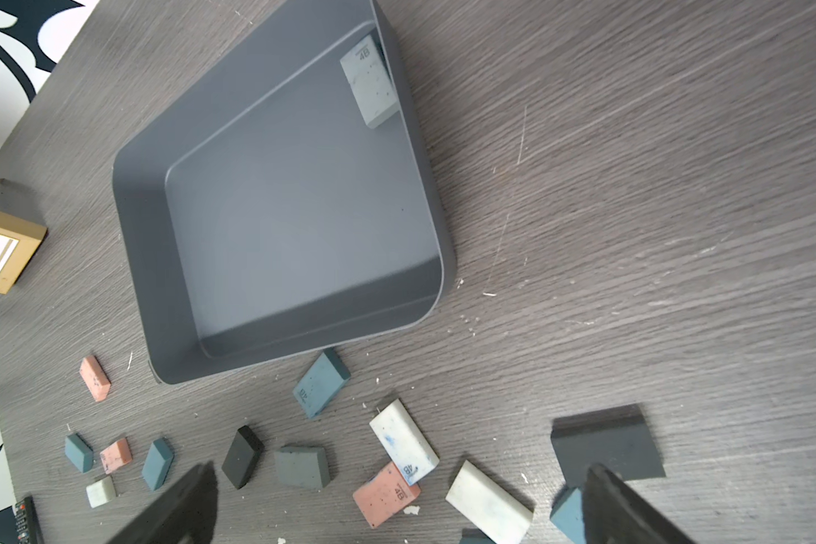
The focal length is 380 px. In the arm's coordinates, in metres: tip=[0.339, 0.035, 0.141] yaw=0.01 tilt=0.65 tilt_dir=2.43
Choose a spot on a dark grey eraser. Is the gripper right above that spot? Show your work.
Dark grey eraser: at (608, 437)
Going straight down, the gripper lands at: (525, 356)
Gap right in the picture ≈ 0.042 m
Gap up in the picture ≈ -0.030 m
Picture right, in the arm's axes = (cos(yaw), sin(yaw)) = (cos(0.01), sin(0.01)) = (1.000, 0.010)
Picture up, in the arm's axes = (-sin(yaw), cos(yaw)) = (-0.010, 1.000)
Move = gap right · picture right + gap up · picture up = 0.042 · (1.000, 0.010) + (-0.030) · (-0.010, 1.000) = (0.042, -0.030) m
Goal = tip + move = (0.339, 0.035) + (0.042, -0.030) = (0.381, 0.005) m
Distance to move = √(0.042² + (-0.030)²) = 0.052 m
Lined up (within 0.02 m)? 0.052 ≥ 0.02, so no
